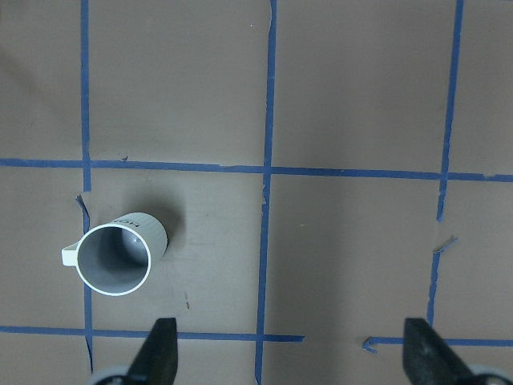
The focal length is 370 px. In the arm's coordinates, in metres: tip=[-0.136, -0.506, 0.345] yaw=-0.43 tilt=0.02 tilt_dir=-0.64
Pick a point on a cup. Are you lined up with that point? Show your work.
Cup: at (113, 256)
Going straight down, the gripper lands at: (264, 208)
Error right in the image ~ -0.202 m
Error up in the image ~ -0.061 m
Image right, in the arm's axes = (cos(yaw), sin(yaw)) = (cos(-0.43), sin(-0.43)) = (0.909, -0.417)
Image up, in the arm's axes = (-sin(yaw), cos(yaw)) = (0.417, 0.909)
Move = error right * image right + error up * image up = -0.202 * (0.909, -0.417) + (-0.061) * (0.417, 0.909) = (-0.209, 0.029) m
New position = tip + move = (-0.136, -0.506) + (-0.209, 0.029) = (-0.345, -0.477) m
Length of the move = sqrt((-0.209)**2 + 0.029**2) = 0.211 m
Lined up (within 0.02 m)? 0.211 >= 0.02, so no
